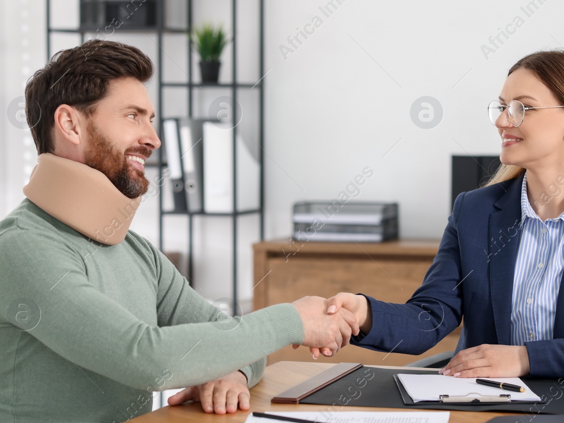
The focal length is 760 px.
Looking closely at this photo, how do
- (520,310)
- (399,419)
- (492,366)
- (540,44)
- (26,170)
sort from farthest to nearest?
(26,170), (540,44), (520,310), (492,366), (399,419)

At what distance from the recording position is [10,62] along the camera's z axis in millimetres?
3937

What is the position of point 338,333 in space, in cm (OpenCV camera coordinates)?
(11, 25, 154)

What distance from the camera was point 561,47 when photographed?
3140 millimetres

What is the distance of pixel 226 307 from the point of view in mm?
3692

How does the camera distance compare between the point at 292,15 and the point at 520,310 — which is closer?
the point at 520,310

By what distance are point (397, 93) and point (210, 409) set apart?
2.36 m

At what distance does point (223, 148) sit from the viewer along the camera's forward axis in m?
3.42

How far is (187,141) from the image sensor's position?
11.3ft

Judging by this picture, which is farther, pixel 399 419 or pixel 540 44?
pixel 540 44

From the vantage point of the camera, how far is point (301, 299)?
1.44m

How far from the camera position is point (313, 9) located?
3526mm

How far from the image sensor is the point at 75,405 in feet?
4.44

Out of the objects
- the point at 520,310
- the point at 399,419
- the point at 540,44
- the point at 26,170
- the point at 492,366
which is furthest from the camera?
the point at 26,170

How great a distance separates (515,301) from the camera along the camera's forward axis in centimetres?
175

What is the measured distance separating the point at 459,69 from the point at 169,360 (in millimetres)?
2478

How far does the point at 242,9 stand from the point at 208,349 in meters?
2.71

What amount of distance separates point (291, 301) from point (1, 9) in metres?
2.14

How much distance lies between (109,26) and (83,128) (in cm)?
222

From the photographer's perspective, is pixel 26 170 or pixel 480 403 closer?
pixel 480 403

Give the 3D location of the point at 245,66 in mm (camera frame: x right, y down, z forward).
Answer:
(-173, -700, 3692)

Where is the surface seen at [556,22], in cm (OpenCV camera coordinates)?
(115, -80, 314)

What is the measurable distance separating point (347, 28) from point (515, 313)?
6.70 feet
